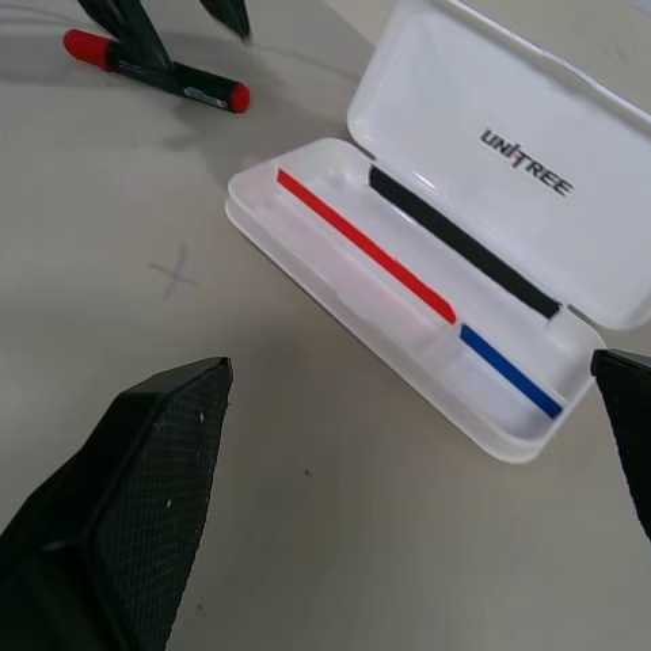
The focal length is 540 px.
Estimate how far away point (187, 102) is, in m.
0.340
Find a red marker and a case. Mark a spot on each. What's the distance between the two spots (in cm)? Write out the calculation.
Red marker: at (187, 82), depth ≈ 33.7 cm
Case: at (598, 204), depth ≈ 27.1 cm
Difference in the image plane ≈ 25.0 cm
Depth difference = 33.7 − 27.1 = 6.6 cm
Total distance = √(difference in the image plane² + depth difference²) = √(25.0² + 6.6²) = 25.9 cm
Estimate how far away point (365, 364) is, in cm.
23.8
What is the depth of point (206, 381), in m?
0.090
